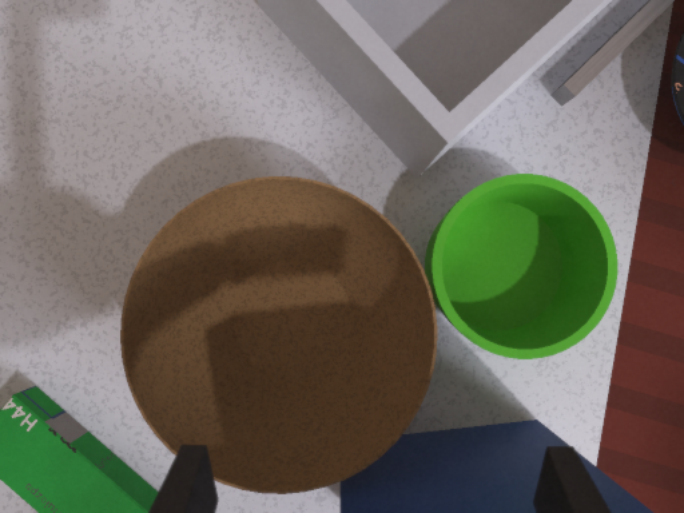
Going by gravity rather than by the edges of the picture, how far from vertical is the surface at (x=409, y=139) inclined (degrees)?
0 degrees
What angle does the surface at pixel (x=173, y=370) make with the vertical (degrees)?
29 degrees
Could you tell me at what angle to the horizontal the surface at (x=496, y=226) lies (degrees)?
0 degrees
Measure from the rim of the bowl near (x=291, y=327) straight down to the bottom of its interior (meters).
0.053 m
